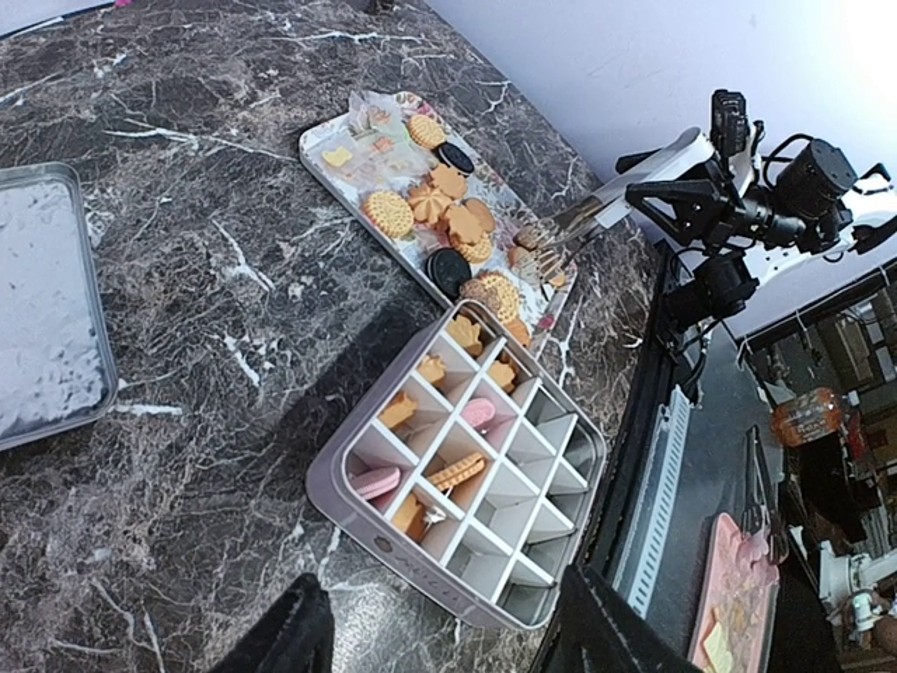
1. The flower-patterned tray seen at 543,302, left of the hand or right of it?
right
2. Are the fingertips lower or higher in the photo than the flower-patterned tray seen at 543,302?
lower
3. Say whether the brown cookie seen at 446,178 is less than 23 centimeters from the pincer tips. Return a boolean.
false
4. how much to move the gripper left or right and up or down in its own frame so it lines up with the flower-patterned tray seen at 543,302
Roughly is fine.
right: 11 centimeters, down: 8 centimeters
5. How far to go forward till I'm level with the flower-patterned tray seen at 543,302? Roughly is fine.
~42 centimeters
